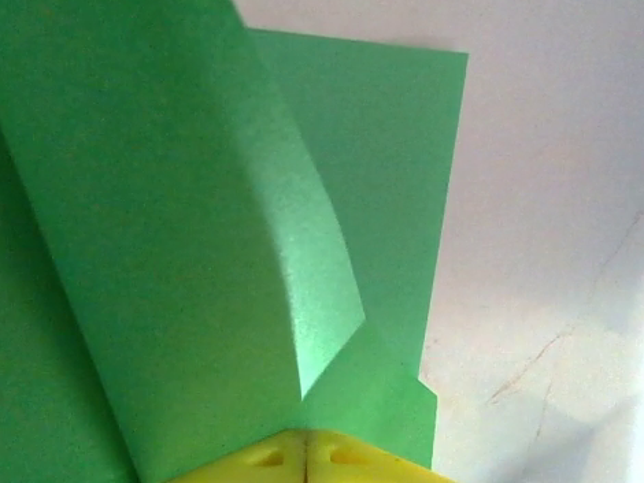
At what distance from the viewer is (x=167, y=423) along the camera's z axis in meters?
0.069

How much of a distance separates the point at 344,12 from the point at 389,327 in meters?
0.054

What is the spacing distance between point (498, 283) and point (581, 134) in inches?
1.67

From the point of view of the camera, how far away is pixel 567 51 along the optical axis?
117 mm

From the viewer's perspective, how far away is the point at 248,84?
0.063 m

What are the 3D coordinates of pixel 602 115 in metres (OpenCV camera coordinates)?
(0.069, -0.031, 0.137)

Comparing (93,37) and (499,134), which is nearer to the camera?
(93,37)

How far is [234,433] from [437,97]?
0.063m

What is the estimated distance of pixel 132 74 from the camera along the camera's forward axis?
0.177 feet

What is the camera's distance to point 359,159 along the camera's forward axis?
0.083 metres

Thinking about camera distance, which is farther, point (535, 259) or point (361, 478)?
point (535, 259)

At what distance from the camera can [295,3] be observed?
6.8cm

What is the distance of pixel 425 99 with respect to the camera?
9.0 centimetres

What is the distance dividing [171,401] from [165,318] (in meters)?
0.012

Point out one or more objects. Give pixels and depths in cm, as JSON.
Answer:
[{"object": "paper", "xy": [132, 272], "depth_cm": 6.0}]

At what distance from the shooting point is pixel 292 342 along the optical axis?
7.9 cm

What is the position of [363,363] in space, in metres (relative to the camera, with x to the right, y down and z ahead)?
(0.007, 0.022, 0.095)

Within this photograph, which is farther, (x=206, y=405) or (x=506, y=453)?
(x=506, y=453)
